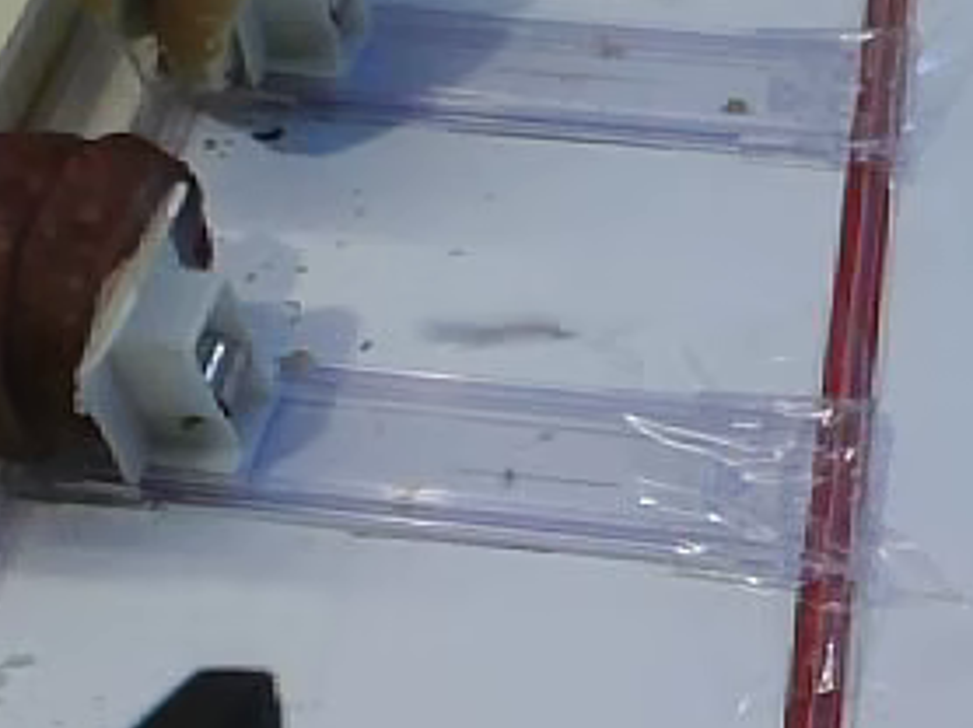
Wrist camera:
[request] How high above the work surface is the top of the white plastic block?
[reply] 2.0 inches
